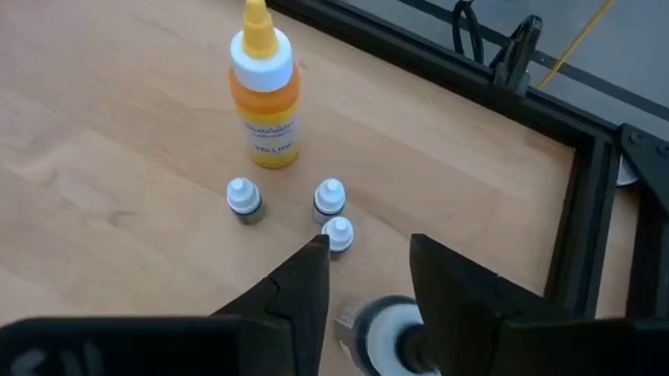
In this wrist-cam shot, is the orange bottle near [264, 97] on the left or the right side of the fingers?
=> Left.
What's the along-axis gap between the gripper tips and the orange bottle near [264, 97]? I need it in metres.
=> 0.070 metres.
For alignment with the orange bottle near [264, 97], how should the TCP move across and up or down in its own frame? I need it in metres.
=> Left 0.045 metres; up 0.041 metres.
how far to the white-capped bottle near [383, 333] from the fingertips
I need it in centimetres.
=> 3.1 centimetres.
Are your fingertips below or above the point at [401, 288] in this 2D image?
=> Above.
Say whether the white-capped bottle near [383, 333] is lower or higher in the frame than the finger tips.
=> Lower.
